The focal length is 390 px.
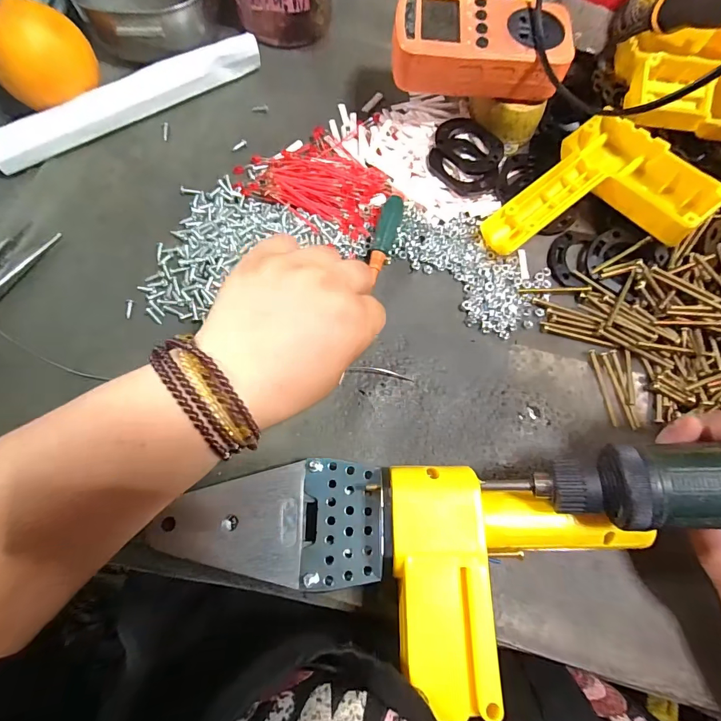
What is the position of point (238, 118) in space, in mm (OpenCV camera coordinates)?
(-106, -211, 346)

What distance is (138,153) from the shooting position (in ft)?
1.065

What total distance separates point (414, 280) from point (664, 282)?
0.189 meters

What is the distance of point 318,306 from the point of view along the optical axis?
0.189 meters

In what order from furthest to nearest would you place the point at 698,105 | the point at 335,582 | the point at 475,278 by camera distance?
1. the point at 698,105
2. the point at 475,278
3. the point at 335,582

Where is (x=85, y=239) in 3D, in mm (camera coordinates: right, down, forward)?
(-203, -89, 294)

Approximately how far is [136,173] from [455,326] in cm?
28.0

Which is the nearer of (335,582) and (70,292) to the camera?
(335,582)

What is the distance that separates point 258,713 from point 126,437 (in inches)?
5.77

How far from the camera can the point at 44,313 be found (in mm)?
282

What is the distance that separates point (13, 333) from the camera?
279 millimetres

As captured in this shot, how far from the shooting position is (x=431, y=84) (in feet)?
0.970

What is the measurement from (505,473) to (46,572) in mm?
238

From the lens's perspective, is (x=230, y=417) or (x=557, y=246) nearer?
(x=230, y=417)

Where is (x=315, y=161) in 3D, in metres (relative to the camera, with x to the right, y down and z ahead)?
(-0.036, -0.161, 0.321)

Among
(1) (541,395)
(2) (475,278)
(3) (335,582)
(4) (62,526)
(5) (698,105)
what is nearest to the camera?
(4) (62,526)

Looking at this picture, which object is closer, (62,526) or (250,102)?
(62,526)

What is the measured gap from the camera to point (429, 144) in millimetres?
330

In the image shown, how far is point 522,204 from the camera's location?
11.94 inches

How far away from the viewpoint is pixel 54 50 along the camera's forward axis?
29.0 centimetres

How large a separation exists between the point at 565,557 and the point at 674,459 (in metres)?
0.103

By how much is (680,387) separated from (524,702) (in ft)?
0.736

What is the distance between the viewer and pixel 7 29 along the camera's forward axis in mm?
278
